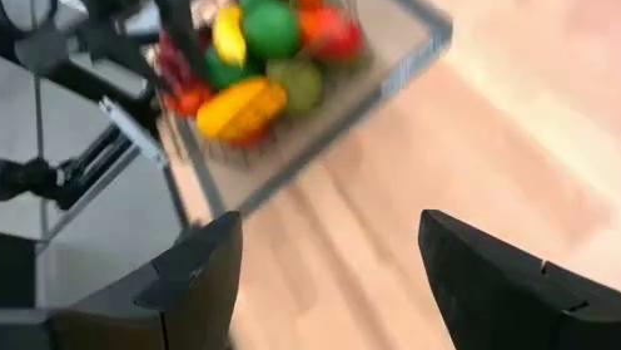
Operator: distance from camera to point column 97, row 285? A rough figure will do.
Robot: approximately 78in
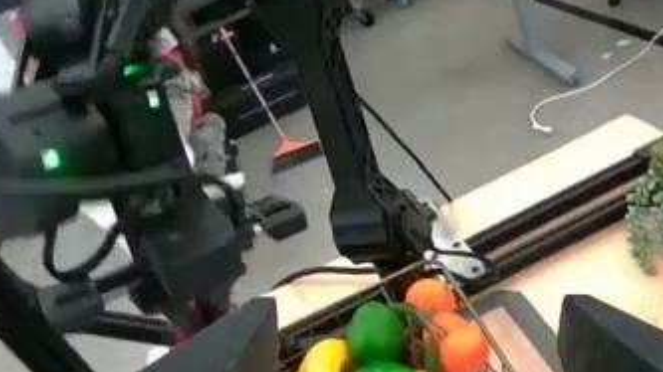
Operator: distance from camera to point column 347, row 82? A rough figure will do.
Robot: approximately 24in
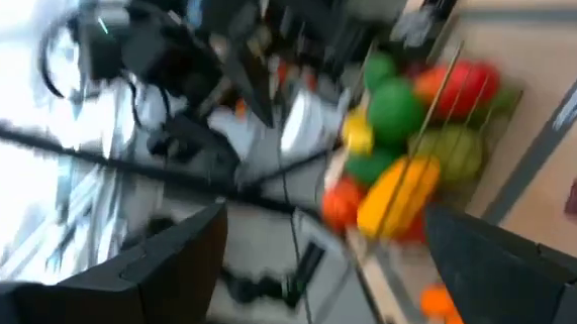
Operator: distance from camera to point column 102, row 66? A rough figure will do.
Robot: approximately 13in
